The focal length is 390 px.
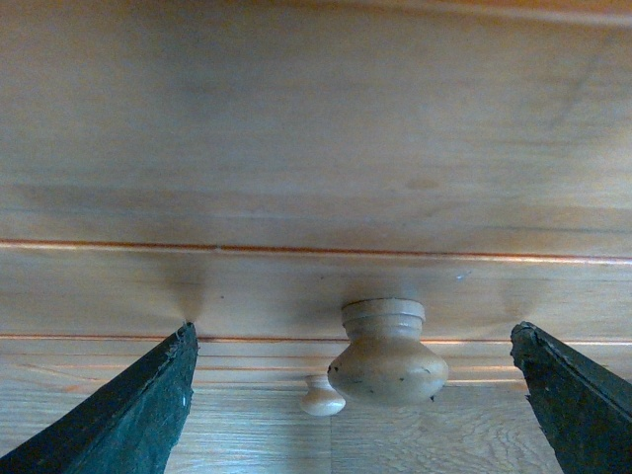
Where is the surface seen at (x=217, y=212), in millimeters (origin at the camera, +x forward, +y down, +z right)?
(57, -4, -14)

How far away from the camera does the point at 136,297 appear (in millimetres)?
87

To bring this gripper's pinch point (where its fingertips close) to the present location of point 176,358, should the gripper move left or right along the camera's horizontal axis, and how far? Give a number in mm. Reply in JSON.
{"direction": "left", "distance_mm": 39}

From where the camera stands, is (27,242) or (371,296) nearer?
(27,242)

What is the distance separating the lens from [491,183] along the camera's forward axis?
5.4 centimetres

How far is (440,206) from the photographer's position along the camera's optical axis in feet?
0.186

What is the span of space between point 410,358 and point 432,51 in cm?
5.9

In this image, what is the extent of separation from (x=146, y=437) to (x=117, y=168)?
0.055m

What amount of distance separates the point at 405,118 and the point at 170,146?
2.8 cm

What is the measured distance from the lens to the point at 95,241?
63mm

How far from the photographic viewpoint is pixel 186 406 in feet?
0.305

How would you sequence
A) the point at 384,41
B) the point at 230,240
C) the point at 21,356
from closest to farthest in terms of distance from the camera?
the point at 384,41
the point at 230,240
the point at 21,356

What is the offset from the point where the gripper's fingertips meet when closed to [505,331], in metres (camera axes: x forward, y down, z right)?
(0.010, 0.003, 0.046)

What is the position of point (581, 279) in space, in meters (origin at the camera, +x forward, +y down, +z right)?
(0.079, 0.008, 0.054)

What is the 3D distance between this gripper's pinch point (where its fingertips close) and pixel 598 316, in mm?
66

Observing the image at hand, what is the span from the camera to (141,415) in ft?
0.246

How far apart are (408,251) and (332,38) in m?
0.038

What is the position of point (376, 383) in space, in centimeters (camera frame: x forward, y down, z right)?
(7.8, 2.8, 1.2)

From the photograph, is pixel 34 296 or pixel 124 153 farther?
pixel 34 296

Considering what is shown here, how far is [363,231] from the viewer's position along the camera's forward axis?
6.0 centimetres

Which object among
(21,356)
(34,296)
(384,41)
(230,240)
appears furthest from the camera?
(21,356)

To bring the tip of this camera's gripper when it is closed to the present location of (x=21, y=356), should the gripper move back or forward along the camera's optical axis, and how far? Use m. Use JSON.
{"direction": "forward", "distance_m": 0.040}

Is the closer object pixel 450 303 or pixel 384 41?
pixel 384 41

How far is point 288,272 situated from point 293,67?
0.040 metres

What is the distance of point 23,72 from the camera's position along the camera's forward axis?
3.9 centimetres

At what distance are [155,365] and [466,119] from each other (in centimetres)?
7.3

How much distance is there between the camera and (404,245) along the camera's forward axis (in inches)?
2.48
